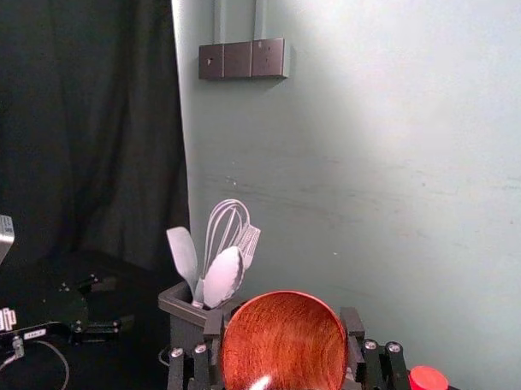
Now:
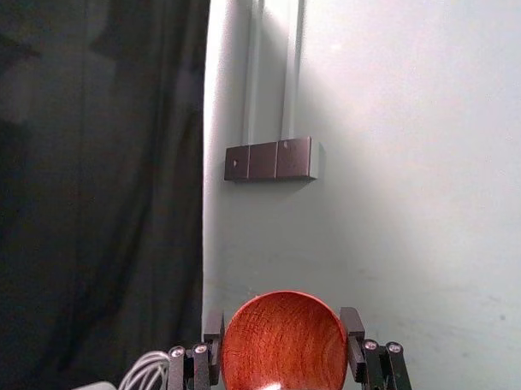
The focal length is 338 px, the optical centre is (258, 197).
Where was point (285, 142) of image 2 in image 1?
[259, 42]
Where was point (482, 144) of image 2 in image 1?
[426, 50]
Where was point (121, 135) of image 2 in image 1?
[93, 31]
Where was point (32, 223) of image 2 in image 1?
[23, 124]
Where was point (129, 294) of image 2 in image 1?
[120, 187]
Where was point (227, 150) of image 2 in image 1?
[200, 47]
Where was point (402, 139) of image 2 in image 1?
[364, 43]
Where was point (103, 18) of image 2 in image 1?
out of view
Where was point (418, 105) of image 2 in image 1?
[380, 11]
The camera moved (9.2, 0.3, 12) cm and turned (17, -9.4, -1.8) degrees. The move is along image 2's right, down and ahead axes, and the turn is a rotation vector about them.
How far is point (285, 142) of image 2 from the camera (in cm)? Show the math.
Match in image 1: (259, 42)
Lens distortion: small
Corrected for the turn = (259, 42) rotated by (-17, 9.4, 1.8) degrees = (316, 151)
Shift in x = 316 - 285 = 31 px
Pixels from centre = 316 - 258 = 58 px
Depth = (focal length * move right - pixels from centre * move ahead) / shift = (338 * 9.2 - 58 * 12) / 31 = (3109.6 - 696) / 31 = 2413.6 / 31 = 77.9 cm
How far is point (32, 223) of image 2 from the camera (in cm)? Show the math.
Match in image 1: (23, 124)
Lens distortion: small
Corrected for the turn = (23, 124) rotated by (-17, 9.4, 1.8) degrees = (102, 222)
Shift in x = 102 - 32 = 70 px
Pixels from centre = 102 - 258 = -156 px
Depth = (focal length * move right - pixels from centre * move ahead) / shift = (338 * 9.2 - (-156) * 12) / 70 = (3109.6 - (-1872)) / 70 = 4981.6 / 70 = 71.2 cm
